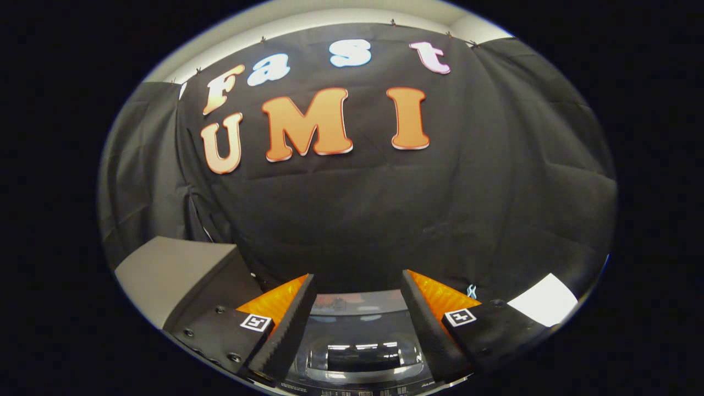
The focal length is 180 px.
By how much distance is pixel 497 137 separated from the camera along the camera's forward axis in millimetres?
657

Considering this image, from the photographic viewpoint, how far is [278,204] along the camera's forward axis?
2.626ft

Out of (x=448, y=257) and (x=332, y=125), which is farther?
(x=448, y=257)

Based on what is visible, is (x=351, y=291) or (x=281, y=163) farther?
(x=351, y=291)

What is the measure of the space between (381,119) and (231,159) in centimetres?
75.8

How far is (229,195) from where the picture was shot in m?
0.828

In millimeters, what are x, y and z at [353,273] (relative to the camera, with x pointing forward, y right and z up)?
(918, -19, -422)

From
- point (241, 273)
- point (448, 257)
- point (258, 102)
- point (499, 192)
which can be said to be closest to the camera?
point (241, 273)

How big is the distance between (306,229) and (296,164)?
351mm

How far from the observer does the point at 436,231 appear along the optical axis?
0.819m

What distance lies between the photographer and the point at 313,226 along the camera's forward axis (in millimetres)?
829

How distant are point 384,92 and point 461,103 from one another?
38.3 centimetres

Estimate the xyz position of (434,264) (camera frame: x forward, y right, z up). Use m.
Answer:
(0.890, 0.430, -0.380)

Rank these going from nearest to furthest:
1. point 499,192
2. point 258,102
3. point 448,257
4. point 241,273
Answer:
point 241,273, point 258,102, point 499,192, point 448,257

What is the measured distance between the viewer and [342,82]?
2.013ft

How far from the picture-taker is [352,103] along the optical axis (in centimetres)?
64.0

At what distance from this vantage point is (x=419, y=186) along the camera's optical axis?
73.6cm

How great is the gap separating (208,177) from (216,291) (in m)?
0.935

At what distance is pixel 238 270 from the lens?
0.293 meters

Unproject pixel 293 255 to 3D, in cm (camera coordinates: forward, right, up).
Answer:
(91.7, -34.9, -31.7)

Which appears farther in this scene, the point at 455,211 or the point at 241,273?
the point at 455,211

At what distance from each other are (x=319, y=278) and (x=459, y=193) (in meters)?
0.915

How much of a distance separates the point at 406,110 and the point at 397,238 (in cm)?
66.5
